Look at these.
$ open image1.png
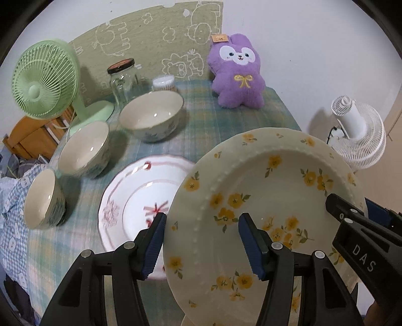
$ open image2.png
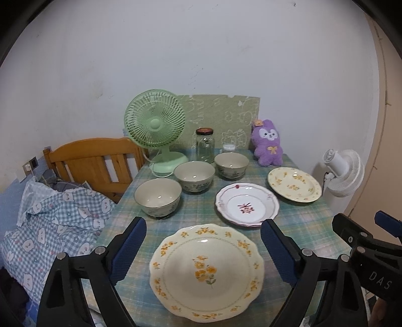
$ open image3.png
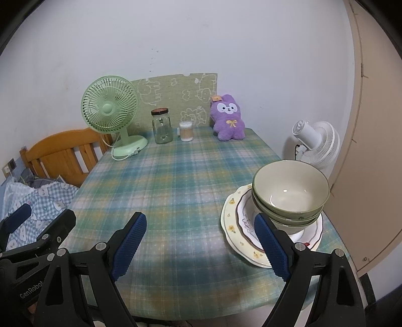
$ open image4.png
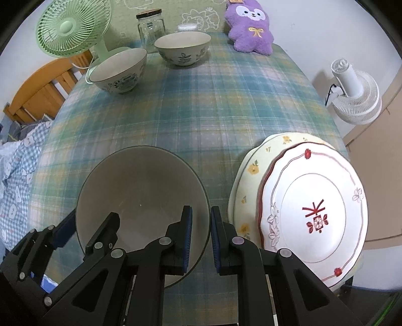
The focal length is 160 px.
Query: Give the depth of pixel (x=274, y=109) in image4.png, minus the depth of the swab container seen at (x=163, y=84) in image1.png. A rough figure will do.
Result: -6 centimetres
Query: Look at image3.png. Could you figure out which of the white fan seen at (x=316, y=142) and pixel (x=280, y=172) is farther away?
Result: the white fan seen at (x=316, y=142)
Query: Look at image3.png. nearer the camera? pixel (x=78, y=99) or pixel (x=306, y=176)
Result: pixel (x=306, y=176)
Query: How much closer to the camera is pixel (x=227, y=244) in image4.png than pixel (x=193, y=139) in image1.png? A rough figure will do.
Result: 21 centimetres
